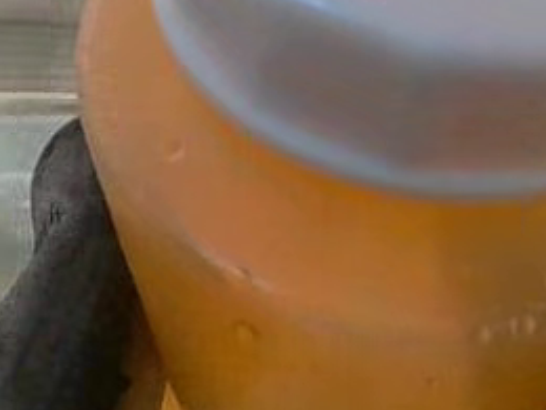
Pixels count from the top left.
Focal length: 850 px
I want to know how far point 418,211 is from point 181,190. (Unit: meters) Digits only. 0.017
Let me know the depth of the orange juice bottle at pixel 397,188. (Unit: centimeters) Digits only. 5.9
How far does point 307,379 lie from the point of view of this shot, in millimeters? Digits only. 62
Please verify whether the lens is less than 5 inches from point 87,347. Yes.
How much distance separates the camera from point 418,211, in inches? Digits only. 2.3
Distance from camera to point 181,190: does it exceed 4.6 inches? No.
